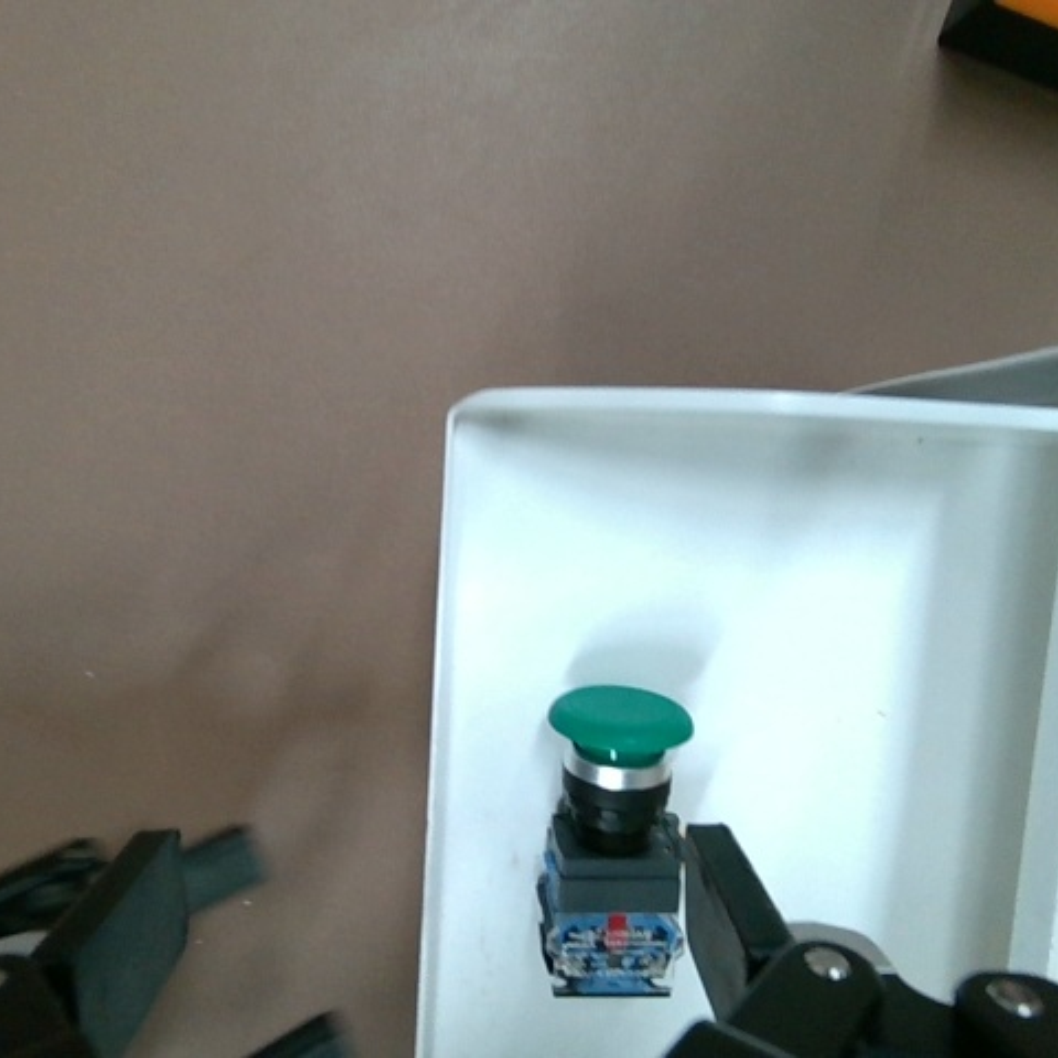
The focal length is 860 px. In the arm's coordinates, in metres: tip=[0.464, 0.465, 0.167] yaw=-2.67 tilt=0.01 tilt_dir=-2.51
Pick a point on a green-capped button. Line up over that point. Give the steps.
Green-capped button: at (620, 726)
Spot straight below the gripper: (445, 712)
Offset right in the picture ~ 0.045 m
Offset up in the picture ~ 0.003 m
Picture right, in the arm's axes = (cos(yaw), sin(yaw)) = (cos(-2.67), sin(-2.67)) = (-0.891, -0.454)
Picture up, in the arm's axes = (-sin(yaw), cos(yaw)) = (0.454, -0.891)
Move = offset right * picture right + offset up * picture up = 0.045 * (-0.891, -0.454) + 0.003 * (0.454, -0.891) = (-0.039, -0.023) m
New position = tip + move = (0.464, 0.465) + (-0.039, -0.023) = (0.425, 0.442) m
Distance to move = sqrt((-0.039)**2 + (-0.023)**2) = 0.045 m
Already lined up (within 0.02 m)? 0.045 >= 0.02, so no
